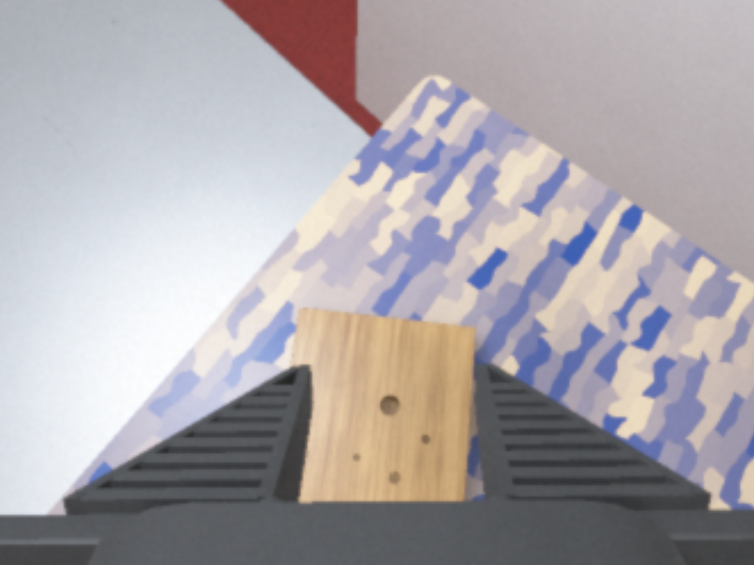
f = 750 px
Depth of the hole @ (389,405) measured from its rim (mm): 18 millimeters
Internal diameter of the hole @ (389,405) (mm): 12 millimeters
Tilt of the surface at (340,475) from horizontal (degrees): 0 deg
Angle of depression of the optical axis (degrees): 73 deg
